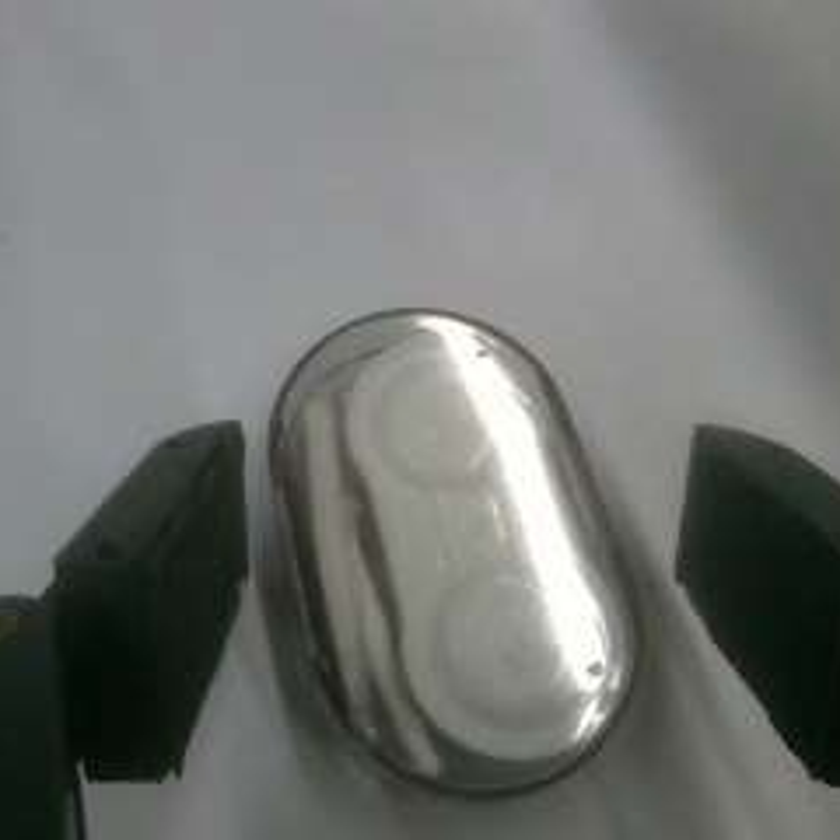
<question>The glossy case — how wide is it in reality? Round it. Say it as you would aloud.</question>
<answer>Four centimetres.</answer>
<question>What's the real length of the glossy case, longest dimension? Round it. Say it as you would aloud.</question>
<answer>Six centimetres.</answer>
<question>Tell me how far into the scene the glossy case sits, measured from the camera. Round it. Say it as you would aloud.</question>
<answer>Nine centimetres.</answer>
